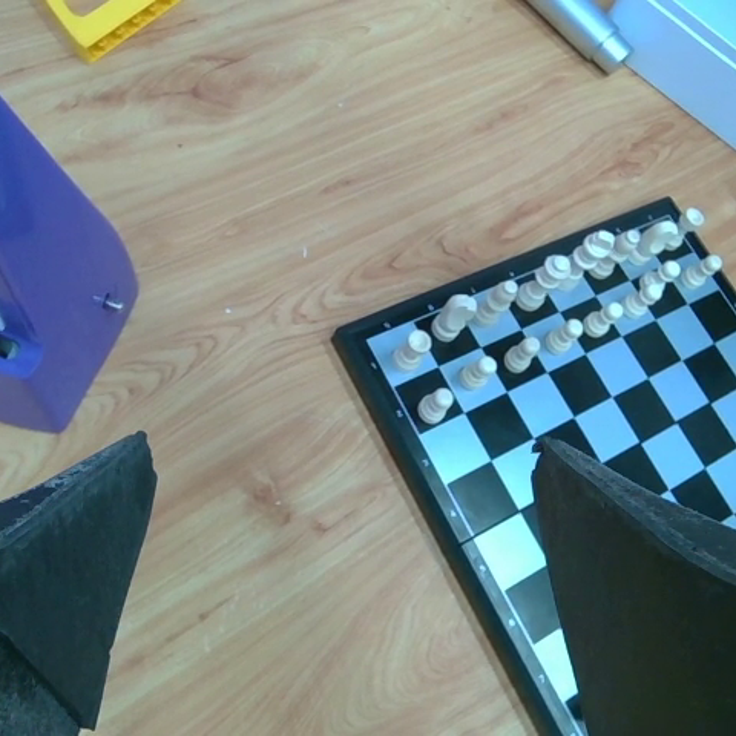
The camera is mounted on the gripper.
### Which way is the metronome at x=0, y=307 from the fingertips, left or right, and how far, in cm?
Roughly 14.7 centimetres left.

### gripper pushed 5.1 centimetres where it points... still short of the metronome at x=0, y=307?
Yes.

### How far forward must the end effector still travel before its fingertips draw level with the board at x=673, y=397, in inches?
Approx. 6.9 inches.

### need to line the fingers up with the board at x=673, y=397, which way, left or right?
My answer: right.

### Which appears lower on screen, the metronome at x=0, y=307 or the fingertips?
The fingertips are lower in the shot.

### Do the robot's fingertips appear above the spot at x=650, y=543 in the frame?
Yes.

